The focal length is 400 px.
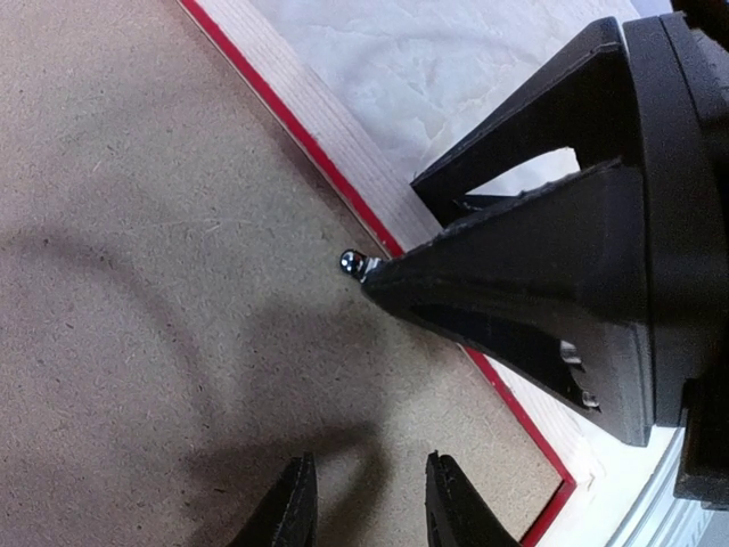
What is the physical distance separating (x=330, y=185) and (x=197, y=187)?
0.038 meters

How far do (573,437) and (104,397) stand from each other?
0.513 ft

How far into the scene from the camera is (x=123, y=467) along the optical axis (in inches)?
3.14

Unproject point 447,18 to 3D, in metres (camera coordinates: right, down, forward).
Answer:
(0.039, -0.123, 0.164)

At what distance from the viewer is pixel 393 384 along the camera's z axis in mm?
112

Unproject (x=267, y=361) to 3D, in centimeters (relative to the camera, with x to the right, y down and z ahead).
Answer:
(-2.5, 2.2, 10.0)

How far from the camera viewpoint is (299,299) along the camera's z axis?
10.6 cm

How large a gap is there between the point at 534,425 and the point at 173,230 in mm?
131

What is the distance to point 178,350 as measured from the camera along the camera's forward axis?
0.300 feet

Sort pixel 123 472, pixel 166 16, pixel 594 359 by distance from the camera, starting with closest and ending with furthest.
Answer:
pixel 594 359 → pixel 123 472 → pixel 166 16

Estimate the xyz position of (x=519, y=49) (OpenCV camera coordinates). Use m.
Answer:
(0.083, -0.120, 0.182)

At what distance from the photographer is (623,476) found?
0.536 ft

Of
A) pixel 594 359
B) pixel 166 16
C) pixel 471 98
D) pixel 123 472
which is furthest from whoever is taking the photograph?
pixel 471 98

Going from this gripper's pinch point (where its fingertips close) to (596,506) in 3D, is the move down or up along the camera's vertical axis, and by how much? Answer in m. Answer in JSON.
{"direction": "down", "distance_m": 0.063}

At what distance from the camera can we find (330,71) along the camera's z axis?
0.134m

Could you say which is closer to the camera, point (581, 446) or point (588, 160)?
point (588, 160)

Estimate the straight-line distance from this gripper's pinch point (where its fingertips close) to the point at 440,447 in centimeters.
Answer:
3.0

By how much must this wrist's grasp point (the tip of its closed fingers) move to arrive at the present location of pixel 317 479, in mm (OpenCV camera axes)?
(-14, 5, 4)

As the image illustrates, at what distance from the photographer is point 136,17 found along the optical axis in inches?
3.90

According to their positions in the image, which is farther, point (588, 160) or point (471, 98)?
point (471, 98)

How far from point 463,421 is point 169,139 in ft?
0.399

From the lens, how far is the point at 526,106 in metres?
0.080

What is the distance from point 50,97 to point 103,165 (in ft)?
0.105

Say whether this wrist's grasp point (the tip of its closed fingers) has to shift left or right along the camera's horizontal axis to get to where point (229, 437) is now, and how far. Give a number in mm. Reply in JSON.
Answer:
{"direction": "left", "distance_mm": 36}

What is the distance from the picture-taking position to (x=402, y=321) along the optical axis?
11.7 cm

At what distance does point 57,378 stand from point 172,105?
81 mm

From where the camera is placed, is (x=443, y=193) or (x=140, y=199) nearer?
(x=140, y=199)
